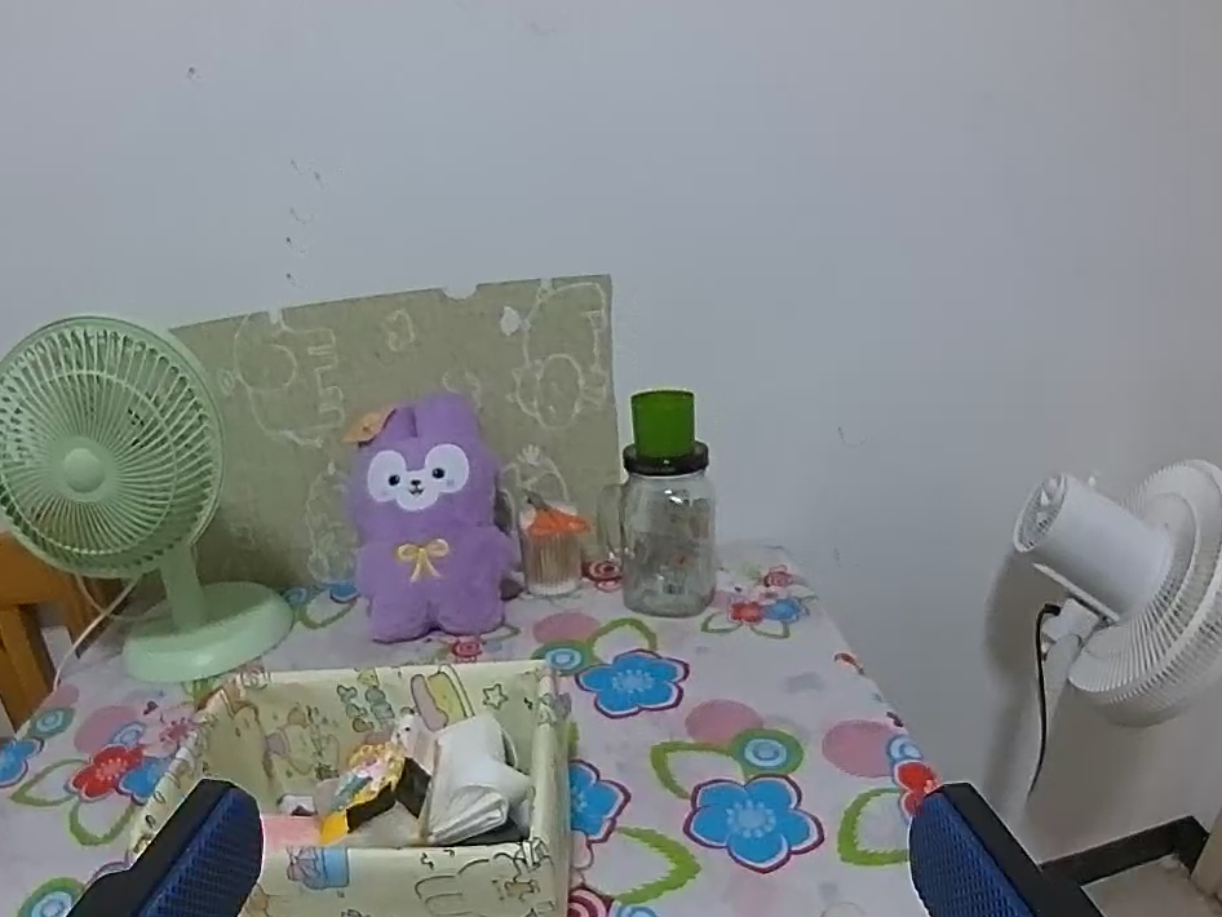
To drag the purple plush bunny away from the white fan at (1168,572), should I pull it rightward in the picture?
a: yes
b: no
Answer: b
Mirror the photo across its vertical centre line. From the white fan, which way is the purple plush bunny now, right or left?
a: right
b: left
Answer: a
